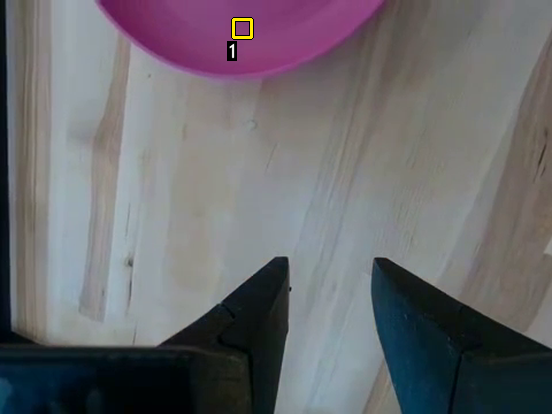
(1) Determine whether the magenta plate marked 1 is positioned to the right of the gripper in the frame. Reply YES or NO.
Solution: NO
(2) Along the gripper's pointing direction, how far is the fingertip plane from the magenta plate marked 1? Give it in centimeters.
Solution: The magenta plate marked 1 is 12.7 cm ahead.
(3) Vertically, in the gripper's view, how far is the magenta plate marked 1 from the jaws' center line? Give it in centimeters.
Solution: You need 8.0 cm up.
